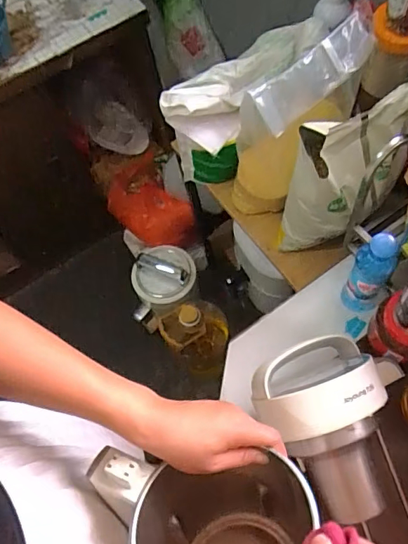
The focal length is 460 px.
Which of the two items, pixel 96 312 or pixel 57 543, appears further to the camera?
pixel 96 312

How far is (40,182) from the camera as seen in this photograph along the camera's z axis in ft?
4.124

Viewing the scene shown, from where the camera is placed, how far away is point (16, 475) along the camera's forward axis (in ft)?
1.293

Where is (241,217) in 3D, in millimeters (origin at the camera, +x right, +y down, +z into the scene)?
(70, -96, 844)

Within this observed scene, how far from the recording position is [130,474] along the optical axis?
0.393 m

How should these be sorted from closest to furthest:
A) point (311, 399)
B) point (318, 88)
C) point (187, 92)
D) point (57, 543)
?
point (57, 543) → point (311, 399) → point (318, 88) → point (187, 92)

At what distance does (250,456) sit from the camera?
409 millimetres

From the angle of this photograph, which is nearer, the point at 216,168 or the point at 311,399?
the point at 311,399

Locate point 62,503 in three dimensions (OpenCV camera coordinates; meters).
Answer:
(-0.123, 0.205, 0.402)

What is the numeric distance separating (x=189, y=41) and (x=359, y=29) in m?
0.857

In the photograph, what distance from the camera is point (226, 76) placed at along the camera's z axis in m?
0.744

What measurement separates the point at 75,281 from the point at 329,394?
39.60 inches

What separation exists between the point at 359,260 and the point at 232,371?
24.5 centimetres

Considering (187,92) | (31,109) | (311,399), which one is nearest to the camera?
(311,399)

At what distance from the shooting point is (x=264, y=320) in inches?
27.01

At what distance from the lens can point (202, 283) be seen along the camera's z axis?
58.93 inches

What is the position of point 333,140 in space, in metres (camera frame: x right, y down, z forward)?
(0.160, -0.161, 0.566)

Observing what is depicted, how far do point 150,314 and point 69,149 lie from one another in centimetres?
48.5

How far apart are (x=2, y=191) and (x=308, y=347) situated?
0.966m

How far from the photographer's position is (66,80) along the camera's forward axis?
108.3cm

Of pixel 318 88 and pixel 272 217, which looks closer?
pixel 318 88

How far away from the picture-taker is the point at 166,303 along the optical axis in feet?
3.914

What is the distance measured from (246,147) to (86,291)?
0.712 metres
